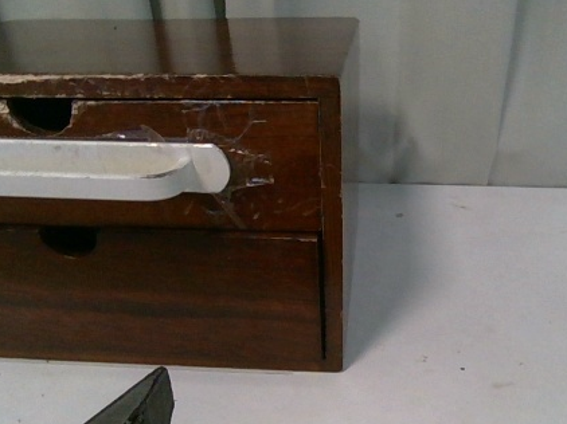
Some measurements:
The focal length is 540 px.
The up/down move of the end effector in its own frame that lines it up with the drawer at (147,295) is 5.1 in down.
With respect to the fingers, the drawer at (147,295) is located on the left.
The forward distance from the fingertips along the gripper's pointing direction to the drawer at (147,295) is 8.8 in.
